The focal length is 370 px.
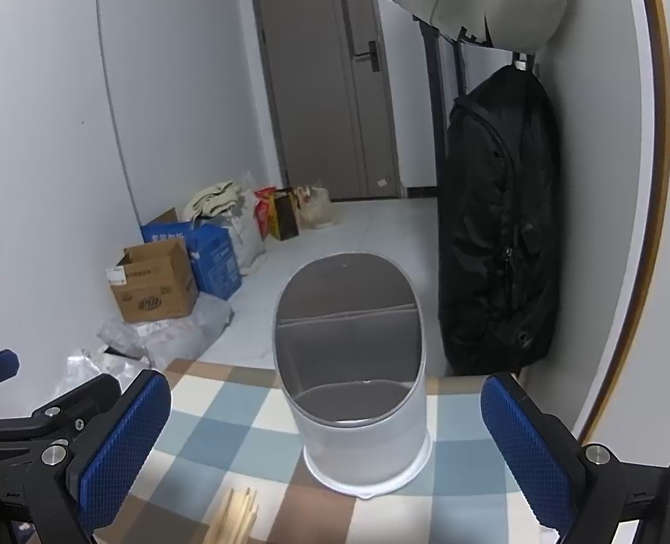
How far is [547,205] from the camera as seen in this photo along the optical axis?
15.76 inches

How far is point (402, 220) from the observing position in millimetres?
2104

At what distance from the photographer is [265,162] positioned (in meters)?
2.57

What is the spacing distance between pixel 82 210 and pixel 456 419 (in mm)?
1257

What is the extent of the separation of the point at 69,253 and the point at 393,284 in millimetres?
1152

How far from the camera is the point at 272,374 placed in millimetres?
443

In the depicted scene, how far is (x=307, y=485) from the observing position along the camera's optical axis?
294 mm

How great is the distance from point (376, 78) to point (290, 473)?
7.914ft

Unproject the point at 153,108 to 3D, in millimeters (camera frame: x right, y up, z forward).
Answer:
(-796, 717, 1377)

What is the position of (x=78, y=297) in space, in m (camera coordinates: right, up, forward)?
(-0.849, -0.087, 1.019)

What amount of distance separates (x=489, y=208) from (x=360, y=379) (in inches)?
9.92

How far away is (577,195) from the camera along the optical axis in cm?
37.4

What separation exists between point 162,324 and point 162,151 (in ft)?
2.65

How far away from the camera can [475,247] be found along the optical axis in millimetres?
444

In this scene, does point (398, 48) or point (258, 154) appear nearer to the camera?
point (398, 48)

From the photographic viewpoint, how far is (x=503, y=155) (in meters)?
0.38

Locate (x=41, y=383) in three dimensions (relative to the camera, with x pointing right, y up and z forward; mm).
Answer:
(-889, -347, 835)

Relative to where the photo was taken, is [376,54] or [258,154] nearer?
[376,54]

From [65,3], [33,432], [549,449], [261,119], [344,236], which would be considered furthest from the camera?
[261,119]

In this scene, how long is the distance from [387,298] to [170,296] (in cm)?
103.2

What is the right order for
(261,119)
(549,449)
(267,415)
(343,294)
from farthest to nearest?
1. (261,119)
2. (267,415)
3. (343,294)
4. (549,449)

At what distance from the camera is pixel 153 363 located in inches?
41.11
